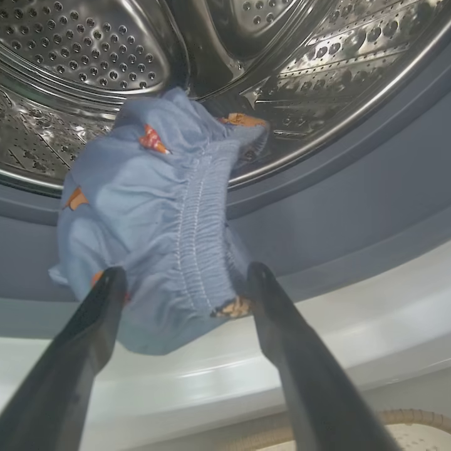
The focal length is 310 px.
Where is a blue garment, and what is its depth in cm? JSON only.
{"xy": [143, 195], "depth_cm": 11.1}
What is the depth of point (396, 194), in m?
0.13
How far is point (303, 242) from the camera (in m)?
0.14
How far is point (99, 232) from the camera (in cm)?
11.3
